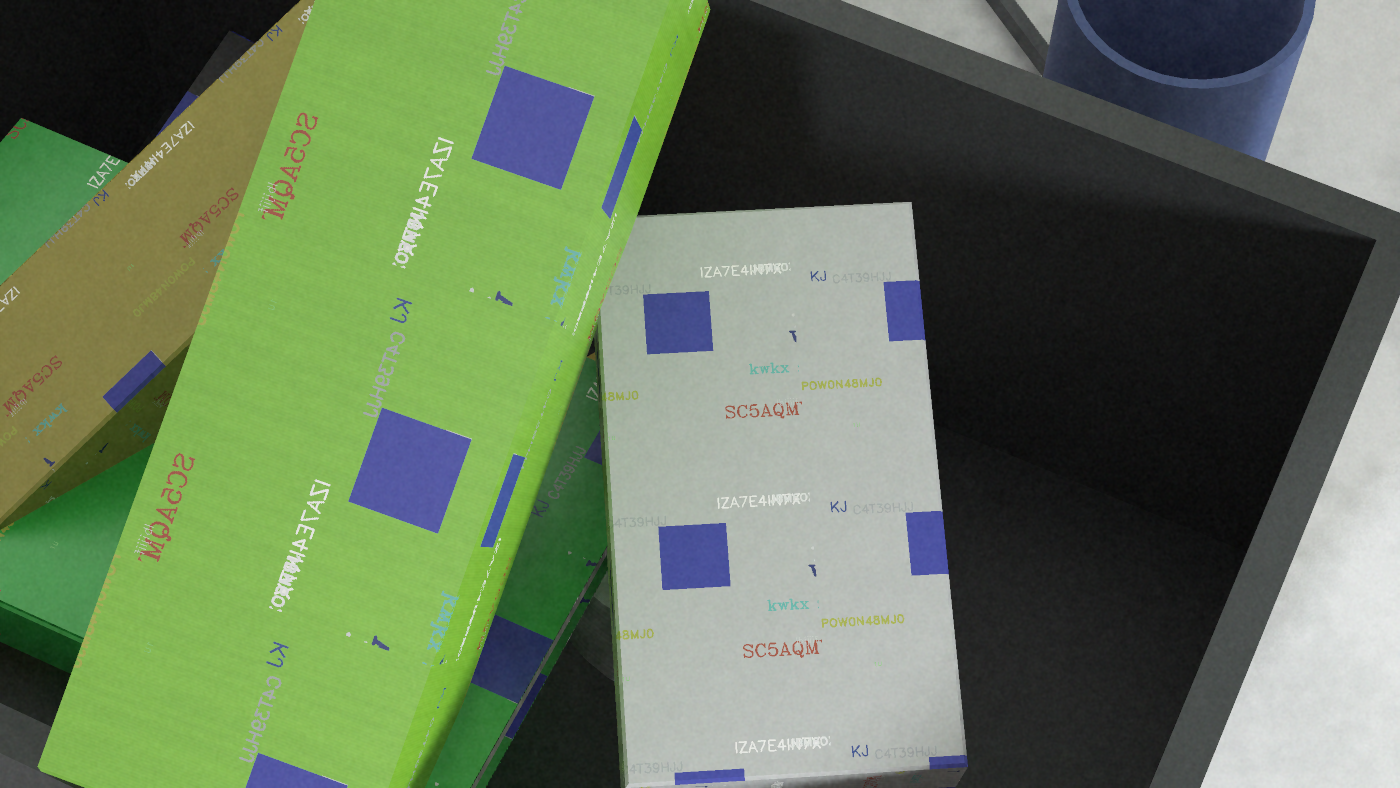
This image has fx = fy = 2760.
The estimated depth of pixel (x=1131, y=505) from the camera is 80.6 centimetres.
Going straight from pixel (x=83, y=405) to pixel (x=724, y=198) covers 19.8 centimetres.
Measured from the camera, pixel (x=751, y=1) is 68.6 centimetres away.
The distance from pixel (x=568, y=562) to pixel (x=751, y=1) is 14.6 centimetres.
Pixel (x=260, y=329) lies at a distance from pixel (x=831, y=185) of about 21.0 centimetres.
